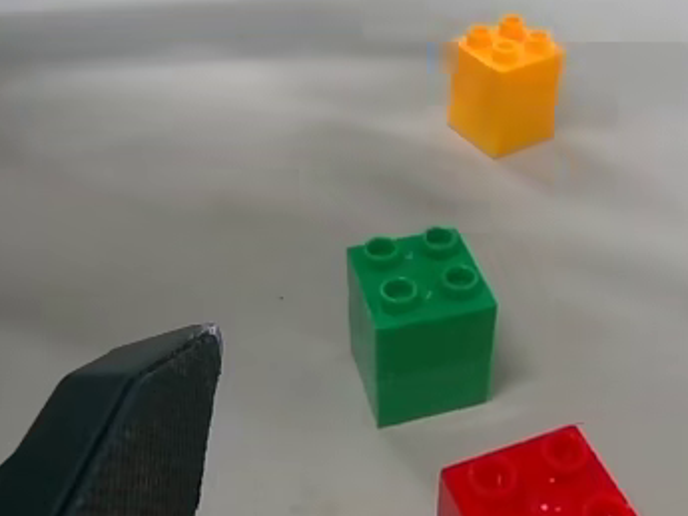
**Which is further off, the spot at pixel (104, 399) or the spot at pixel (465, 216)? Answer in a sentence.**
The spot at pixel (465, 216) is further.

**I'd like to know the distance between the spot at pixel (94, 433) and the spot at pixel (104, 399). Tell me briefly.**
approx 0.005 meters

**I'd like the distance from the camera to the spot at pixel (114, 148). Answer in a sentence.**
The depth is 0.322 meters.

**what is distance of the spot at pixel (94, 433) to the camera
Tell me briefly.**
About 0.070 meters.

